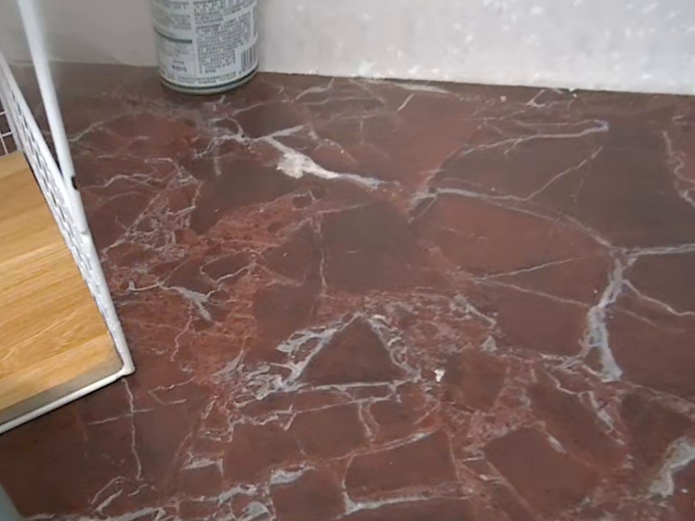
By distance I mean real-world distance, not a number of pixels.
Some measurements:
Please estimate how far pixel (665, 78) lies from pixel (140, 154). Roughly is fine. Approx. 0.35m.
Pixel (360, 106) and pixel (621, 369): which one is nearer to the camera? Pixel (621, 369).
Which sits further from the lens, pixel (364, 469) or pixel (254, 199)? Pixel (254, 199).
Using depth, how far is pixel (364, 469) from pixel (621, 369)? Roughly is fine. Approx. 0.12m.
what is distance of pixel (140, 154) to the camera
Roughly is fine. Approx. 0.40m.
